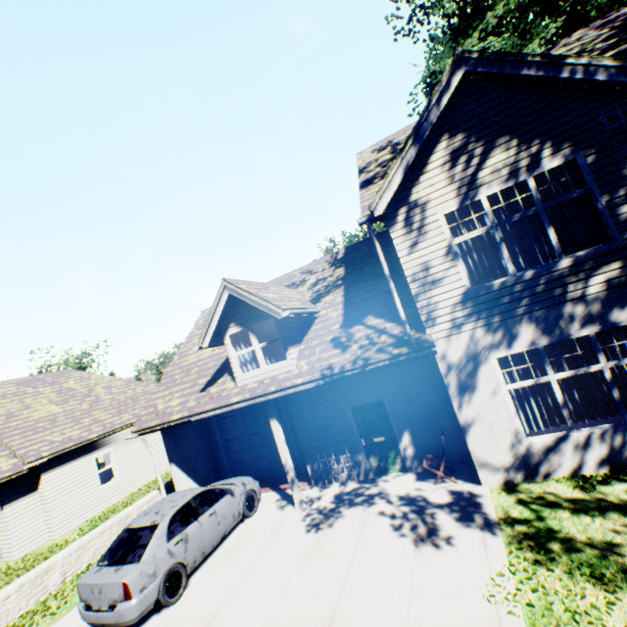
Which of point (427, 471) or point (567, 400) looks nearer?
point (567, 400)

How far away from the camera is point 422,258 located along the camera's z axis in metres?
7.58

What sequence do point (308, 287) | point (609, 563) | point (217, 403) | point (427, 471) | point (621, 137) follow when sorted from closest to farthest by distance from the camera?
point (609, 563) < point (621, 137) < point (427, 471) < point (217, 403) < point (308, 287)

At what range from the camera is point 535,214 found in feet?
23.0

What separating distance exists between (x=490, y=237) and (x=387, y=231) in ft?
18.9

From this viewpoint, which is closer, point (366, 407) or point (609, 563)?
point (609, 563)

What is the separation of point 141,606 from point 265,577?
2.44m

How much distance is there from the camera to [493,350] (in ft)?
23.2

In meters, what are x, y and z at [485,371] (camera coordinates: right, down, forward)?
(3.92, 1.33, 7.15)

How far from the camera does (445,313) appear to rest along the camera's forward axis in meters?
7.43

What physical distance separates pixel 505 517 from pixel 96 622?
8.40 m

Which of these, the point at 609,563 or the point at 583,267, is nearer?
the point at 609,563

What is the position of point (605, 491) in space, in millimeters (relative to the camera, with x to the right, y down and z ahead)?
(5498, 3343, 5895)

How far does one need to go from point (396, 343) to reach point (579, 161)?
210 inches

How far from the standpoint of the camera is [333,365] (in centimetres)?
842

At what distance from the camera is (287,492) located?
10.3 meters

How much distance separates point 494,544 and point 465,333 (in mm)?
4017

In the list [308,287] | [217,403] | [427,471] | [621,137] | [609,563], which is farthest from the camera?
[308,287]

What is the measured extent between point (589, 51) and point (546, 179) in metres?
5.10

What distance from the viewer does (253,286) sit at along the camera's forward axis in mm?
9953

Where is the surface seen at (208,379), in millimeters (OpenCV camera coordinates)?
(-3724, 2338, 11086)

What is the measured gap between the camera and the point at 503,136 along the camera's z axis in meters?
6.90

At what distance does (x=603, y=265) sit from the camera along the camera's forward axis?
6.32 metres
